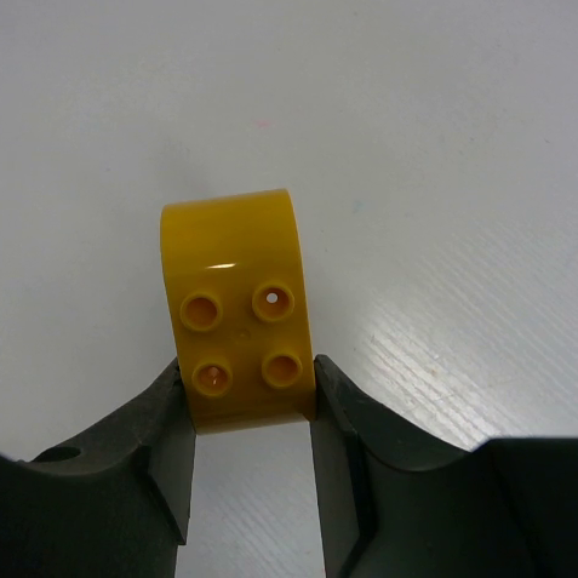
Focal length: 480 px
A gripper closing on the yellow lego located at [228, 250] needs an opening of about 3.2 cm.
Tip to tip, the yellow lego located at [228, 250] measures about 5.7 cm.
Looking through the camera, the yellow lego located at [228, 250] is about 11.1 cm away.
